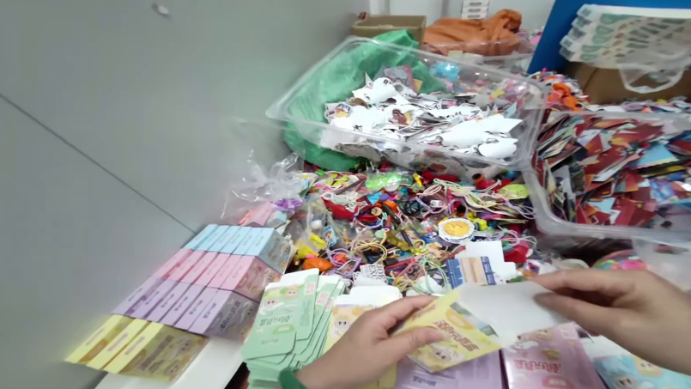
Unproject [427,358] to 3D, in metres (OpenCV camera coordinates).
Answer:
(0.080, 0.213, 0.237)

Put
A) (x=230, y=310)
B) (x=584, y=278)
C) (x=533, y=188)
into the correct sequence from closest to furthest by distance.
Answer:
(x=584, y=278) < (x=230, y=310) < (x=533, y=188)

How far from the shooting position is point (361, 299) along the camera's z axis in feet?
1.14

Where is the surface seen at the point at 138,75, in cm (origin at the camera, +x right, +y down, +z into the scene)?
(-81.5, -62.6, 125.1)

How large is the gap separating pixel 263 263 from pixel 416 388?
28.7 centimetres

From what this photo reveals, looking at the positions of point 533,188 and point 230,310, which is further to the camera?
point 533,188

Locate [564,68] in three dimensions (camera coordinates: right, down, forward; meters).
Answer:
(0.805, -0.614, 0.962)

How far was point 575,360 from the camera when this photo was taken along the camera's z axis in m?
0.24

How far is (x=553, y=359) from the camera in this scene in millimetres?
248

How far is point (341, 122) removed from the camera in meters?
0.60

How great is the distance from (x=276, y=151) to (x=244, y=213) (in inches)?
8.75

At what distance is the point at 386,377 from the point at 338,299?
0.13m

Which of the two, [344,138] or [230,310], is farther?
[344,138]

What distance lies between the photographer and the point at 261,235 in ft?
1.44

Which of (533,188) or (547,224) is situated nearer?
(547,224)

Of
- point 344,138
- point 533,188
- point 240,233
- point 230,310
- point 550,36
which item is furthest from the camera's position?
point 550,36

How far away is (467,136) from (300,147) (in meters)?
0.37

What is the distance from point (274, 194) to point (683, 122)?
2.859 ft

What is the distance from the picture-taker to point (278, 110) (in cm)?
50.5

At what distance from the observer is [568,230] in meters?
0.33

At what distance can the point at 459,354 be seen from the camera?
0.22 metres

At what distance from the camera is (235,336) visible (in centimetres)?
36.8

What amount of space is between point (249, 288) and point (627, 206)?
22.54 inches
